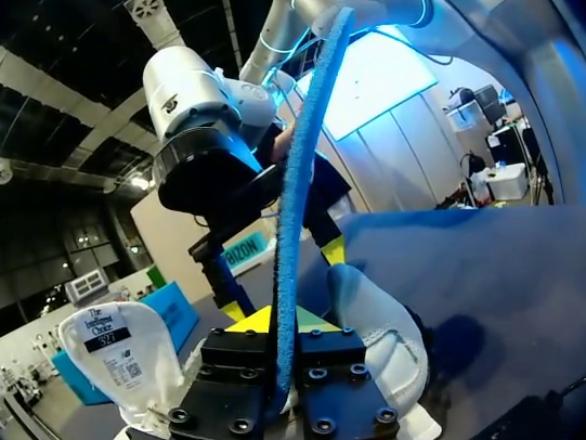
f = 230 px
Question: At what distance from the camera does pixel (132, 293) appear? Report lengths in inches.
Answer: 194.4

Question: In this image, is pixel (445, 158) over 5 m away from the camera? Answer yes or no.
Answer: No

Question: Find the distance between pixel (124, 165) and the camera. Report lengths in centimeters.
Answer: 540.6

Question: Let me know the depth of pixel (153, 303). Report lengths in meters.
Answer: 0.435

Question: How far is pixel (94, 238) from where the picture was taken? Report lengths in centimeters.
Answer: 486.0

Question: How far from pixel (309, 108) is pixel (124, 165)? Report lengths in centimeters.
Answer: 755.7

